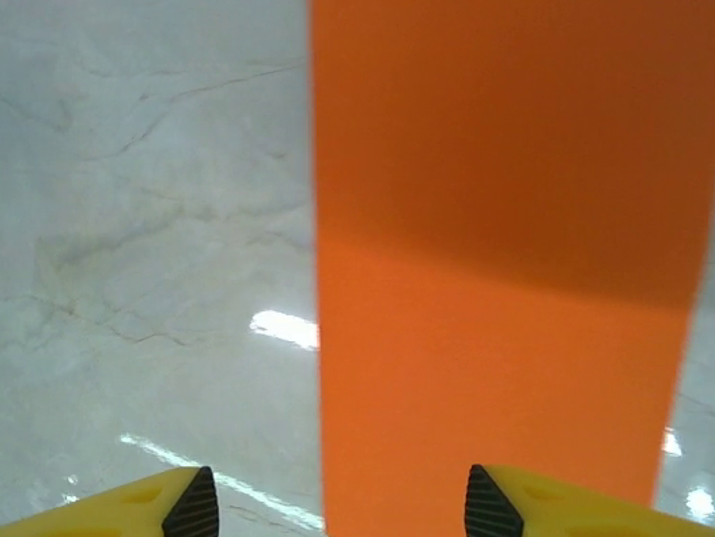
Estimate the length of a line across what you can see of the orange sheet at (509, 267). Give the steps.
Real span ~ 9.6 cm
Endpoints: (318, 267), (700, 267)
Span in pixels = 700 - 318 = 382 px
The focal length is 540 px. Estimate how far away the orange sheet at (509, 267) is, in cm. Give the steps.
Depth = focal length * real span / span in pixels = 540 * 9.6 / 382 = 13.6 cm
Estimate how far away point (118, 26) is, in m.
0.16
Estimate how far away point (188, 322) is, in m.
0.18
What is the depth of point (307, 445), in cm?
18.0
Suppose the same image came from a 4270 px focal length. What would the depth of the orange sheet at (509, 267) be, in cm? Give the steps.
Depth = focal length * real span / span in pixels = 4270 * 9.6 / 382 = 107.3 cm
